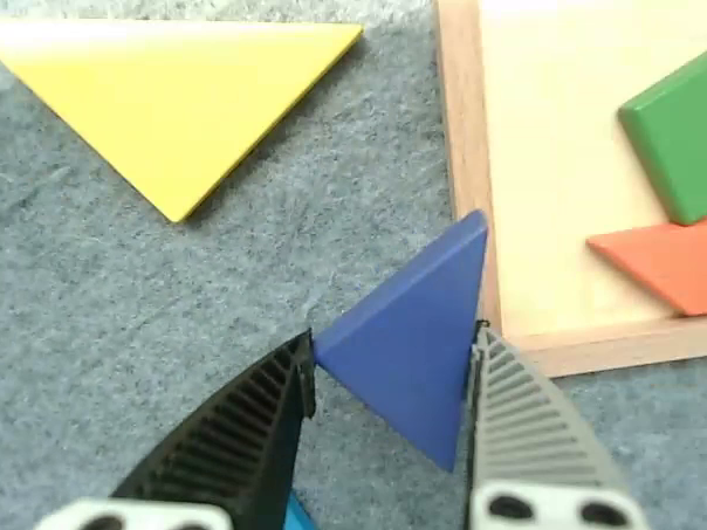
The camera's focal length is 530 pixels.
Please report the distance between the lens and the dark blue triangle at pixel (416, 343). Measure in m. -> 0.12m from the camera.
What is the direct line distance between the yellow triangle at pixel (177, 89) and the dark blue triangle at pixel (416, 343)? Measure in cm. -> I'd say 8cm.
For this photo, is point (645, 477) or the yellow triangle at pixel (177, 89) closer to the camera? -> Pretty sure it's the yellow triangle at pixel (177, 89).
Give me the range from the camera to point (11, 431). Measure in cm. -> Roughly 17cm from the viewpoint.
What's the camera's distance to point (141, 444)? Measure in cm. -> Its depth is about 17cm.
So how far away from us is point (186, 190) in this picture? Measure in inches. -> It's roughly 5in from the lens.
